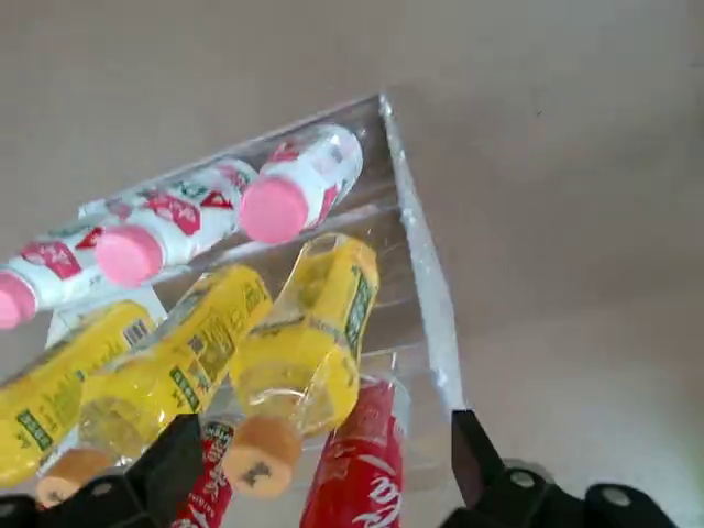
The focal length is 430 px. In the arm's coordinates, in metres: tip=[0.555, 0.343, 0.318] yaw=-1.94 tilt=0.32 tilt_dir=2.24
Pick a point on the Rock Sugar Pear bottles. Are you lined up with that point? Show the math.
Rock Sugar Pear bottles: at (308, 329)
Spot straight below the gripper: (396, 203)
Offset right in the picture ≈ -0.025 m
Offset up in the picture ≈ -0.002 m
Picture right, in the arm's axes = (cos(yaw), sin(yaw)) = (cos(-1.94), sin(-1.94)) = (-0.361, -0.933)
Picture up, in the arm's axes = (-sin(yaw), cos(yaw)) = (0.933, -0.361)
Move = offset right × picture right + offset up × picture up = -0.025 × (-0.361, -0.933) + (-0.002) × (0.933, -0.361) = (0.007, 0.024) m
Goal = tip + move = (0.555, 0.343) + (0.007, 0.024) = (0.562, 0.367) m
Distance to move = √(0.007² + 0.024²) = 0.025 m
Lined up (within 0.02 m)? 0.025 ≥ 0.02, so no
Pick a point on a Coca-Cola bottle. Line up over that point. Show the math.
Coca-Cola bottle: at (359, 466)
Spot straight below the gripper: (396, 203)
Offset right in the picture ≈ 0.002 m
Offset up in the picture ≈ -0.075 m
Picture right, in the arm's axes = (cos(yaw), sin(yaw)) = (cos(-1.94), sin(-1.94)) = (-0.361, -0.933)
Picture up, in the arm's axes = (-sin(yaw), cos(yaw)) = (0.933, -0.361)
Move = offset right × picture right + offset up × picture up = 0.002 × (-0.361, -0.933) + (-0.075) × (0.933, -0.361) = (-0.071, 0.025) m
Goal = tip + move = (0.555, 0.343) + (-0.071, 0.025) = (0.484, 0.368) m
Distance to move = √((-0.071)² + 0.025²) = 0.075 m
Lined up already (within 0.02 m)? 0.075 ≥ 0.02, so no
